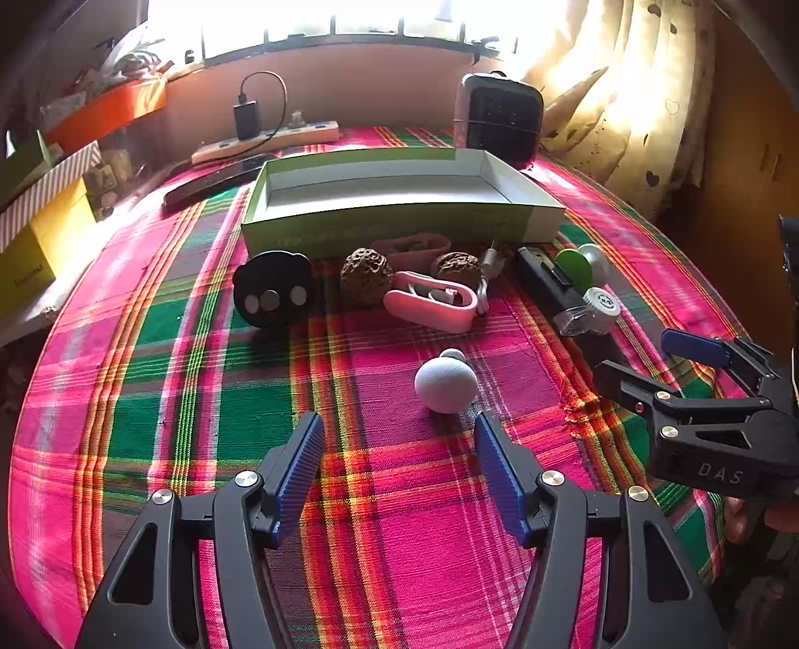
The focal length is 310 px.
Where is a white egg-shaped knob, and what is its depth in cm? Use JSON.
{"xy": [446, 384], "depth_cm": 11.8}
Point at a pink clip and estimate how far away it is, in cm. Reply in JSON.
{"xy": [432, 302], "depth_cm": 15.1}
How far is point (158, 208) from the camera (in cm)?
27.3
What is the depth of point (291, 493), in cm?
7.5
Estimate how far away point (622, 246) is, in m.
0.257
